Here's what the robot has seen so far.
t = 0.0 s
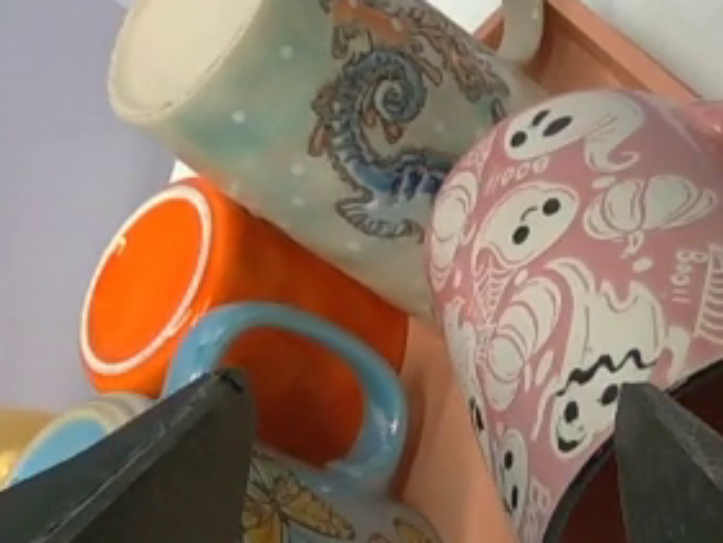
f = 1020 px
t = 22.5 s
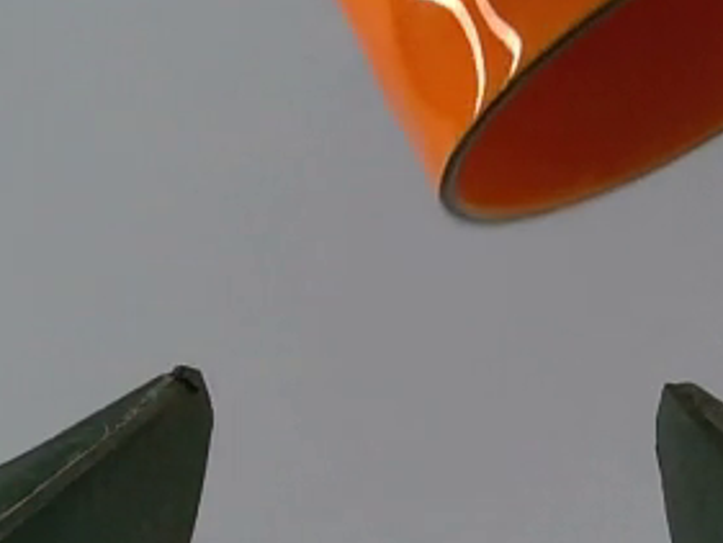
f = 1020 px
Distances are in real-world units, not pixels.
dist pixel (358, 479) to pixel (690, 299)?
8.9 inches
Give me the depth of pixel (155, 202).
24.6 inches
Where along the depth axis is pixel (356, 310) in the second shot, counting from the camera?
24.1 inches
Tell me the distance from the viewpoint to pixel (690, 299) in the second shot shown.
23.3 inches
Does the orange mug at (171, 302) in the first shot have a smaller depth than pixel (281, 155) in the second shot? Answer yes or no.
yes
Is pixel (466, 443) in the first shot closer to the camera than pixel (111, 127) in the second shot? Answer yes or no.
yes
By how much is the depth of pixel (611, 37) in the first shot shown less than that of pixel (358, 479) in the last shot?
10.9 inches
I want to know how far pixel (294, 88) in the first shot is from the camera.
10.3 inches
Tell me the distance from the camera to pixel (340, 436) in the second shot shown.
24.1 inches
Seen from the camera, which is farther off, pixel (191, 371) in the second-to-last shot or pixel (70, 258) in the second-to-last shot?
pixel (70, 258) in the second-to-last shot
